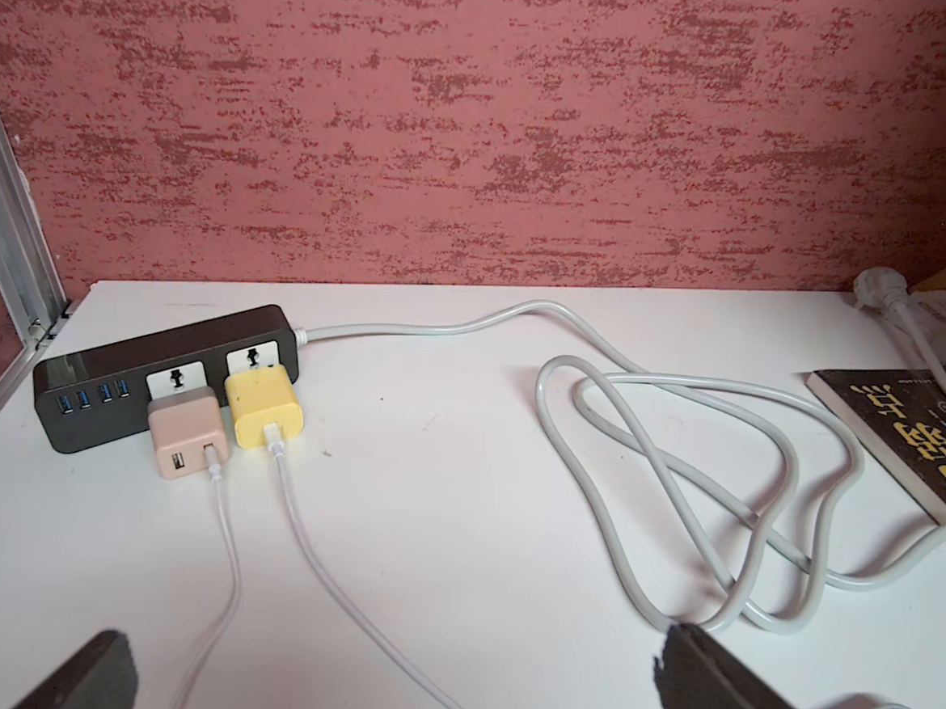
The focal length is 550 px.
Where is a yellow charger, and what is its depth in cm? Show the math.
Location: (259, 390)
Opposite edges: (231, 414), (296, 397)
Size in pixels = sqrt((296 - 231)^2 + (414 - 397)^2) = 67 px
Actual size ≈ 4.0 cm
Depth = focal length * actual size / size in pixels = 550 * 4.0 / 67 = 32.8 cm
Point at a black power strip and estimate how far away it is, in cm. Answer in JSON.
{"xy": [98, 386], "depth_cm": 32.4}
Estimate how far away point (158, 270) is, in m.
0.495
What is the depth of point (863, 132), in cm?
44.0
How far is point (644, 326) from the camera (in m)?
0.469
